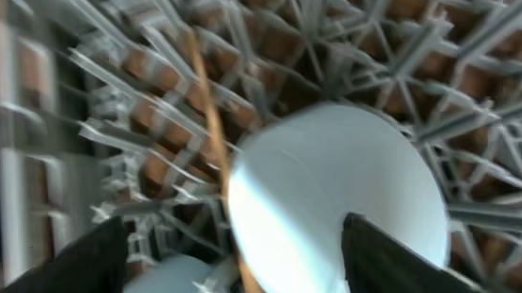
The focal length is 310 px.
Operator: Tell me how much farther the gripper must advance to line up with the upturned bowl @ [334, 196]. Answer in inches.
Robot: Estimated 1.6 inches.
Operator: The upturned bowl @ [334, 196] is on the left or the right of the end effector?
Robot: From what I can see, right.
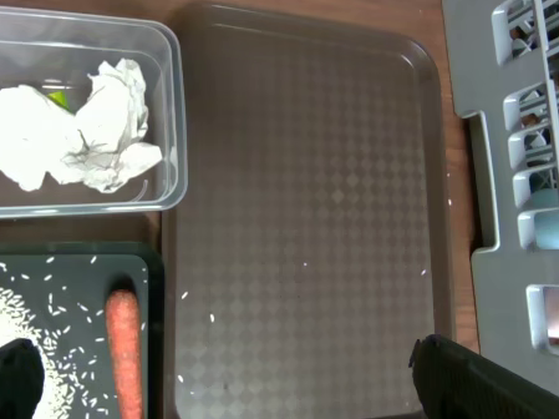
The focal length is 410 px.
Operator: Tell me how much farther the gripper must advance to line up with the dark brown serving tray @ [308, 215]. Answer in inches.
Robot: Estimated 11.5 inches.
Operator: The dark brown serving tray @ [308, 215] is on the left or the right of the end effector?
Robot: From what I can see, right.
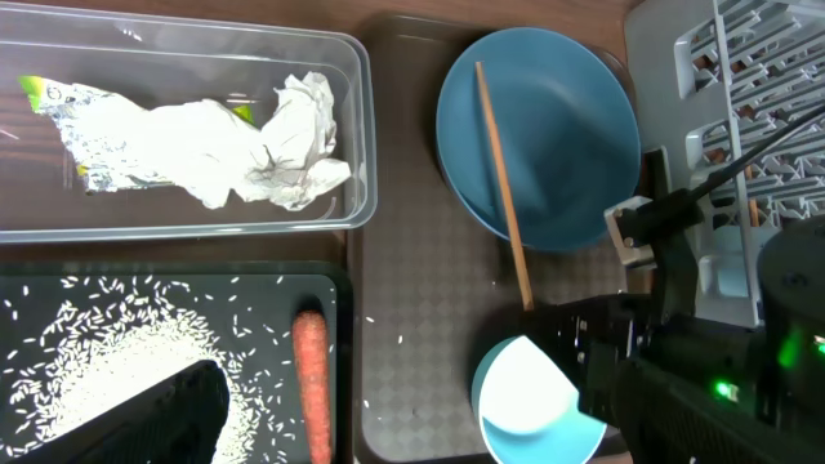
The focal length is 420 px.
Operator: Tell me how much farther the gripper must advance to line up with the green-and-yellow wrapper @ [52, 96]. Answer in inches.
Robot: Estimated 8.7 inches.
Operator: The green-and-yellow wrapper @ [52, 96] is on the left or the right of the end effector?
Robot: From what I can see, left.
